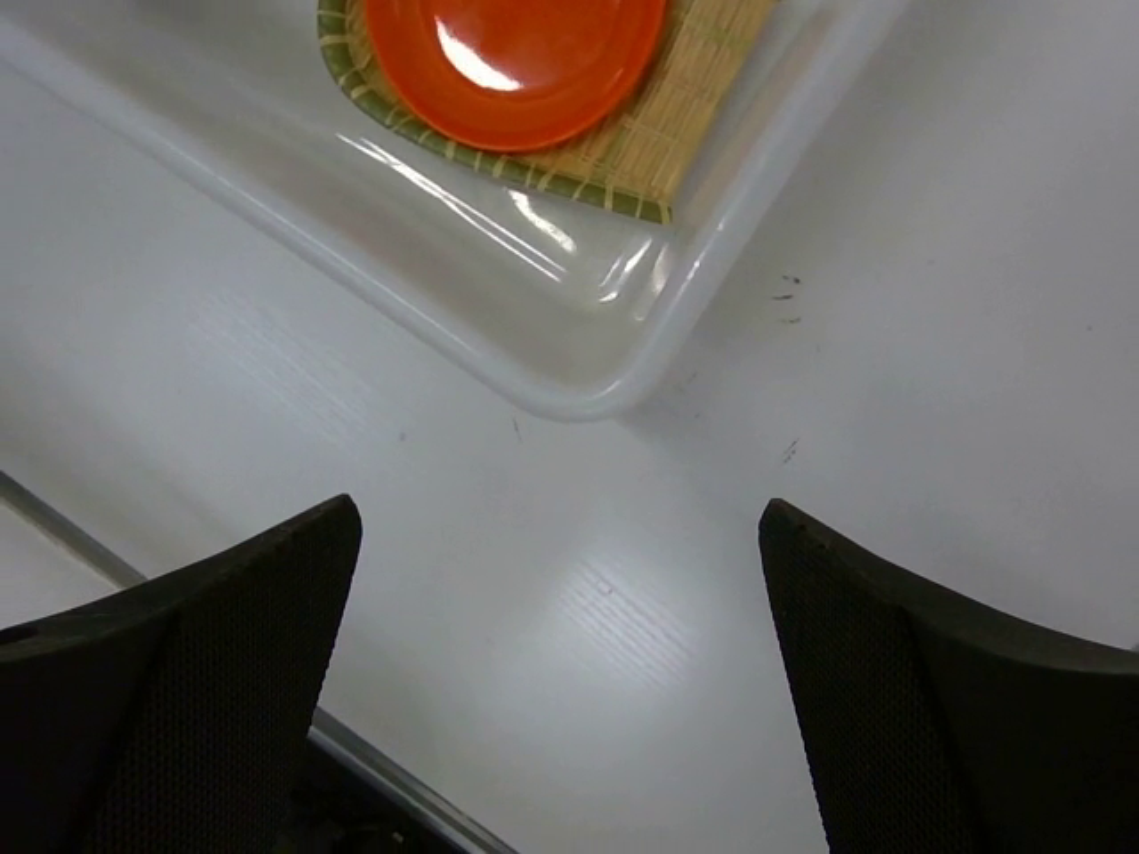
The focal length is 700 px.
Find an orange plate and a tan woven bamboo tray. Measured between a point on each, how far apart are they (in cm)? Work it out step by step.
Orange plate: pixel (508, 75), depth ≈ 34.8 cm
Tan woven bamboo tray: pixel (627, 168), depth ≈ 35.1 cm
Offset in the image plane ≈ 7.5 cm
Depth offset = 35.1 - 34.8 = 0.3 cm
Distance = √(offset in the image plane² + depth offset²) = √(7.5² + 0.3²) = 7.5 cm
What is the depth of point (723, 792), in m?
0.457
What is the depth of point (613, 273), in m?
0.393
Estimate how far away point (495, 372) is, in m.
0.283
